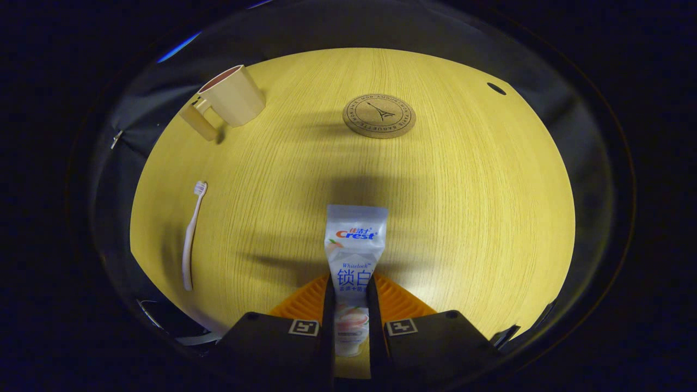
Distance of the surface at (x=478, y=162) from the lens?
160 millimetres.
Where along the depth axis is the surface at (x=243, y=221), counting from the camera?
162 millimetres.
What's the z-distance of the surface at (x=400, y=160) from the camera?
168 millimetres.
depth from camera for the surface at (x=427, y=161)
165 millimetres.
